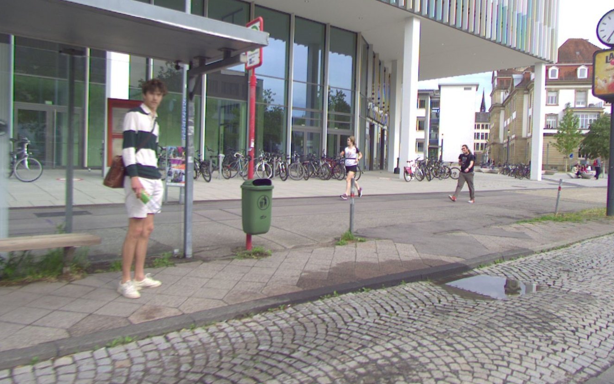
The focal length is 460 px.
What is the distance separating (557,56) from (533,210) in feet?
79.4

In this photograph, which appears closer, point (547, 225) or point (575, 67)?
point (547, 225)

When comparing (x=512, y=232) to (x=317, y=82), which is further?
(x=317, y=82)

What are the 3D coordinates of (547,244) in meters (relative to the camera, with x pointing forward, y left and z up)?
(8.01, -4.18, -0.87)

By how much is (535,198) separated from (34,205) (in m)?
15.1

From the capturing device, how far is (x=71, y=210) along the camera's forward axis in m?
5.00

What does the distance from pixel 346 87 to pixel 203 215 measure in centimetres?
1875

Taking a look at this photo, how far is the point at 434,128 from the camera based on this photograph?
238ft

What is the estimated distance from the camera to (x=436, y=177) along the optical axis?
24.9m

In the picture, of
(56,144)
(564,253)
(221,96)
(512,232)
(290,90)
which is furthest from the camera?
(290,90)

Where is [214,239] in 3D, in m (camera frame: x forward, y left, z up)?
(6.69, 1.33, -0.64)

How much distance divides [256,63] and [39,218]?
4.52 metres

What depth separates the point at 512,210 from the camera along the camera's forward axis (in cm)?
1221

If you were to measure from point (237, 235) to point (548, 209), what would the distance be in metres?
9.81

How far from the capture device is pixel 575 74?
76.3 metres

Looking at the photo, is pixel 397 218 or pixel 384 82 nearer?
pixel 397 218

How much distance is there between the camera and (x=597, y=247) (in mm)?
8198

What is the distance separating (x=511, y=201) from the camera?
15.0 meters

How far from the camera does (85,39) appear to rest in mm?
4756

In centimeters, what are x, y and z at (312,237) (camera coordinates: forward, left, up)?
(736, -9, -69)

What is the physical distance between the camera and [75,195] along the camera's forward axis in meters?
5.01

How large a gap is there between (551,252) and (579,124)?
78.8m

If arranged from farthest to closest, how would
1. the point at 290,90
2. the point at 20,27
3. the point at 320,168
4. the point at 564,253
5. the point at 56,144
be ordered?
the point at 290,90
the point at 320,168
the point at 564,253
the point at 56,144
the point at 20,27
